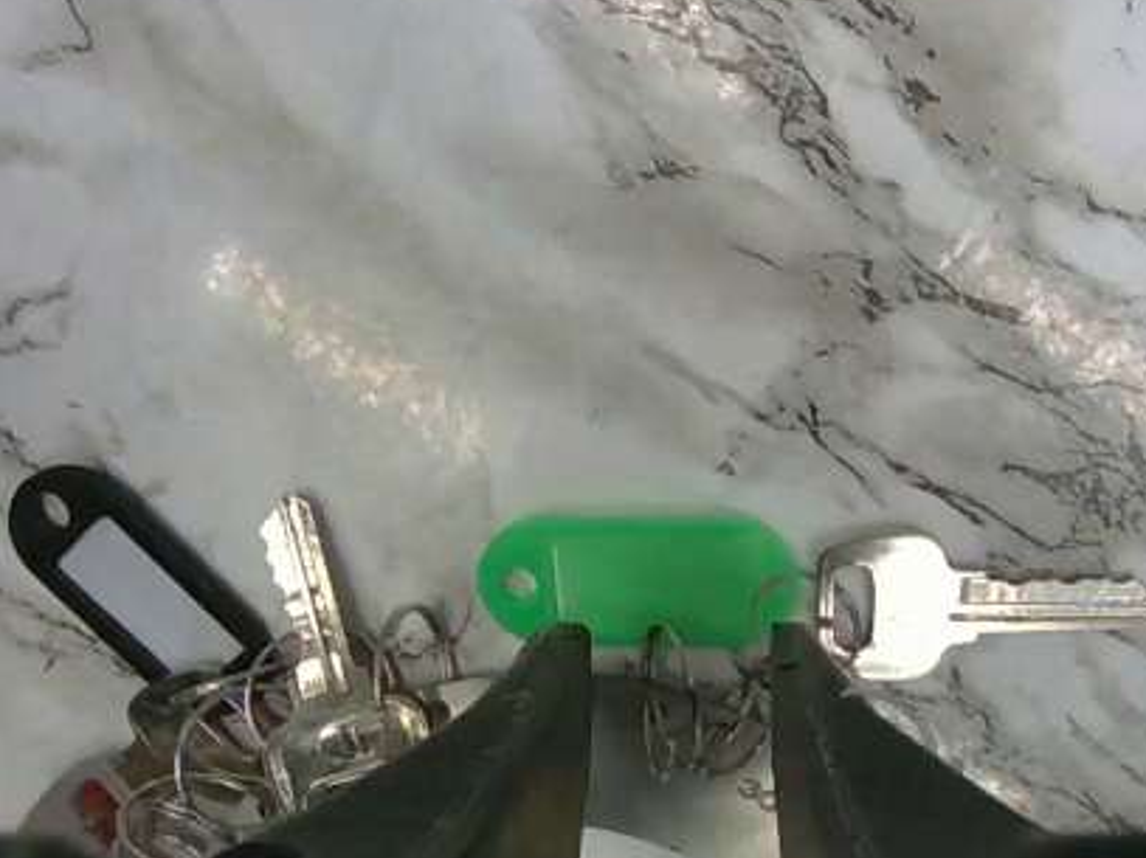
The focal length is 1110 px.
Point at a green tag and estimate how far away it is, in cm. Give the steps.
Location: (710, 575)
Opposite edges: (480, 580), (798, 580)
Size in the image = 798 - 480 = 318 px
True size ≈ 4.9 cm
Distance = focal length · true size / size in the image = 1110 · 4.9 / 318 = 17.1 cm
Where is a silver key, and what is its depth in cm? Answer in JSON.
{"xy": [930, 609], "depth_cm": 17.2}
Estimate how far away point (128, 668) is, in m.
0.181
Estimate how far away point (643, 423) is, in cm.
16.6
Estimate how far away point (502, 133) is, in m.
0.155
